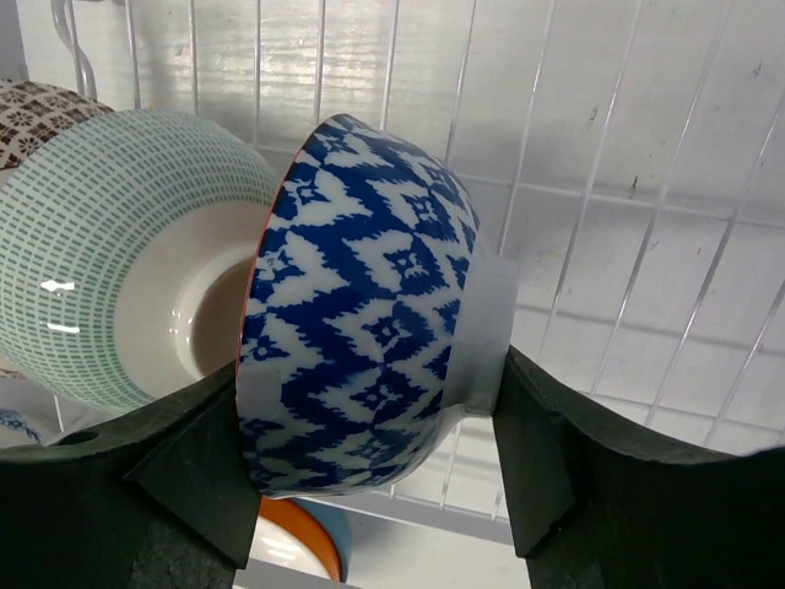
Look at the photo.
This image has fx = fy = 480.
Is the blue-white bowl at (377, 328) within a radius of 2.8 cm around the gripper fingertips? Format: JSON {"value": false}
